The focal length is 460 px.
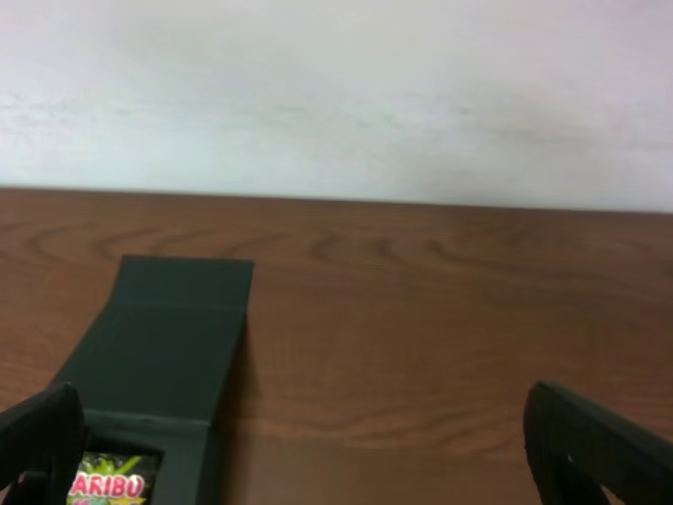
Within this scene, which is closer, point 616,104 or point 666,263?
point 616,104

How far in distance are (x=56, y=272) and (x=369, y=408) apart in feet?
1.610

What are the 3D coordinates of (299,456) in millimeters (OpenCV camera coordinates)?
(-44, 236, 523)

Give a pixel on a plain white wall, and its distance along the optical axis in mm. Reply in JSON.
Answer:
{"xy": [302, 84], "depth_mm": 570}

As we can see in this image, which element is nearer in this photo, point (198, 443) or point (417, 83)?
point (198, 443)

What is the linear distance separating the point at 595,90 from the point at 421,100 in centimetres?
19.9

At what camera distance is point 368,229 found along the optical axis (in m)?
0.687

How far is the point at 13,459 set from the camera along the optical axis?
0.225 feet

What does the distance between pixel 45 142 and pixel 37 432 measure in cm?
74.2

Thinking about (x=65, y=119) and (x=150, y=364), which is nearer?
(x=150, y=364)

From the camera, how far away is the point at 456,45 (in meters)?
0.521

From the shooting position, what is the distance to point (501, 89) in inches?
22.14

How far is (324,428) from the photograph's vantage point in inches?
21.27

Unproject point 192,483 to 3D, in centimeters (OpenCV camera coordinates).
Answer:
(-15.4, 24.7, 47.4)

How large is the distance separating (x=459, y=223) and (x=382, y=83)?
0.245 meters

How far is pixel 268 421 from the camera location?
54.3cm

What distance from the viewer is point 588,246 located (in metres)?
0.675

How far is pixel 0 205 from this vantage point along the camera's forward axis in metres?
0.708
